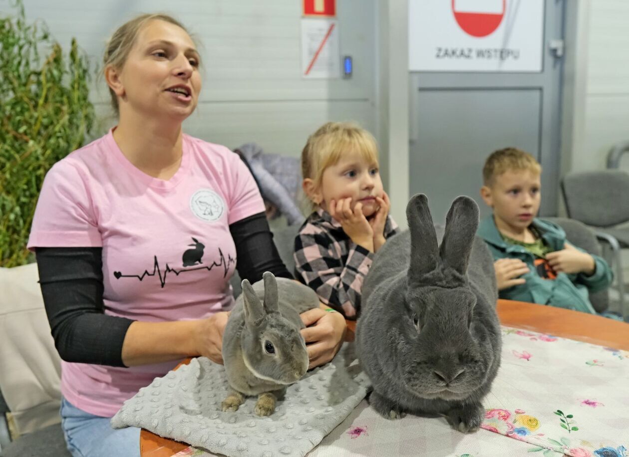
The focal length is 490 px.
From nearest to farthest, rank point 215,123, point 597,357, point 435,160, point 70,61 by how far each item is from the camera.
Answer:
point 597,357, point 70,61, point 215,123, point 435,160

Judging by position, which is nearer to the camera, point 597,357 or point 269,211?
point 597,357

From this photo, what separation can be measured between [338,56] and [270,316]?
231 cm

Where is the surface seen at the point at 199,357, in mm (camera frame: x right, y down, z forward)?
(-247, 279, 1051)

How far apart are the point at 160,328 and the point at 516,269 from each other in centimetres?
118

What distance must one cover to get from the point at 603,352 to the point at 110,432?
1077 millimetres

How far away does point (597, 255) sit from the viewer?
2.05m

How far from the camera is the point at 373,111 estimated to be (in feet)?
9.62

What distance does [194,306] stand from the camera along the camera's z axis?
125cm

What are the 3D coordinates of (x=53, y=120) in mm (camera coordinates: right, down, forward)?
(-1069, -443, 1996)

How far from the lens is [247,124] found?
272 centimetres

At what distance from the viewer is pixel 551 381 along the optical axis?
93cm

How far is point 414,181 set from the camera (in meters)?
3.24

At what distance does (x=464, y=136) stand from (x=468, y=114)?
0.15 m

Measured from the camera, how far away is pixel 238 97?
8.76 ft

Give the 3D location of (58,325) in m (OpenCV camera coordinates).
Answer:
(-0.57, 0.21, 1.08)

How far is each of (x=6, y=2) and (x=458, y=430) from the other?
257 cm

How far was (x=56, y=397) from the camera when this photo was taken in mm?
1526

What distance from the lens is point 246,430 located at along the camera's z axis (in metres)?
0.77

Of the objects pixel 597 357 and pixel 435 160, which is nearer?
pixel 597 357

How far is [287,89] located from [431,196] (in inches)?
47.6

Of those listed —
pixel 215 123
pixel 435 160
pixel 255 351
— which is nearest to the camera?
pixel 255 351

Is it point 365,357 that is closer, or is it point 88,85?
point 365,357
